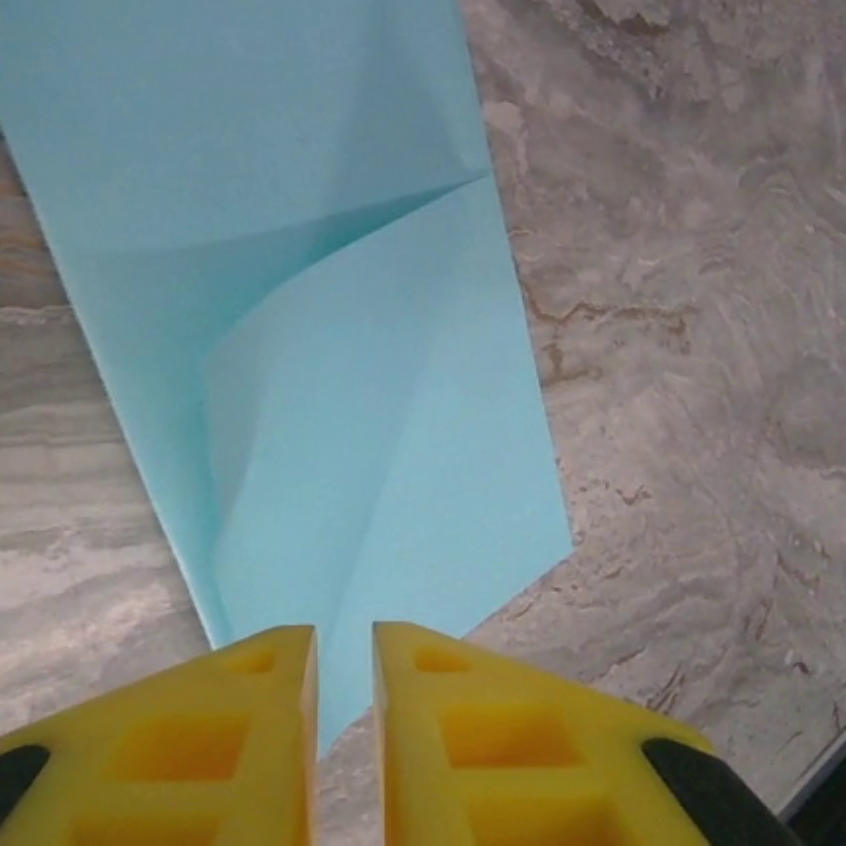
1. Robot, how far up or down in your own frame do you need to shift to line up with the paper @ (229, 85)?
up by 59mm
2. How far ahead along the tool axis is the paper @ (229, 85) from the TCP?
around 76mm
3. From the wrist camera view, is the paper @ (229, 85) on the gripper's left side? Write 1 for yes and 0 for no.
1
